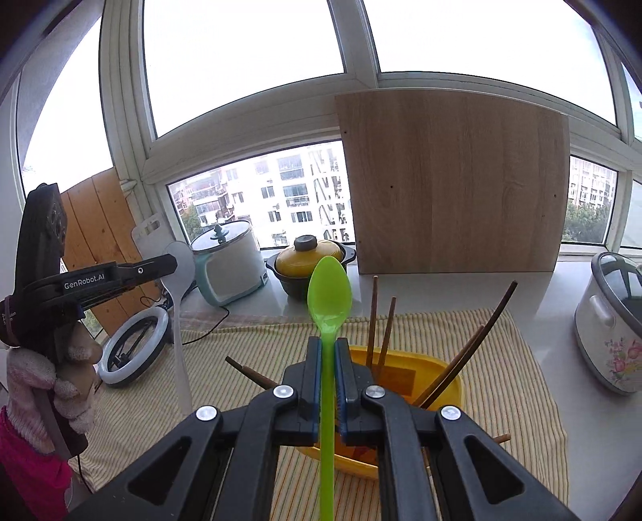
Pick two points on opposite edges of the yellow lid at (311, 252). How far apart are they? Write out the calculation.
Real span ≈ 13.7 cm
Edges: (276, 269), (333, 242)
Span in the image = √((333 − 276)² + (269 − 242)²) = 63 px
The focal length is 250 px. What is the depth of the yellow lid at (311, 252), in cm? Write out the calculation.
Depth = focal length × real span ÷ span in the image = 250 × 13.7 ÷ 63 = 54.4 cm
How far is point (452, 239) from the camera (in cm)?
48.9
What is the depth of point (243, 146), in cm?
50.2
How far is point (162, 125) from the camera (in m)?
0.516
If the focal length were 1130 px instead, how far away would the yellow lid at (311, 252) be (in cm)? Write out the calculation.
Depth = focal length × real span ÷ span in the image = 1130 × 13.7 ÷ 63 = 245.7 cm
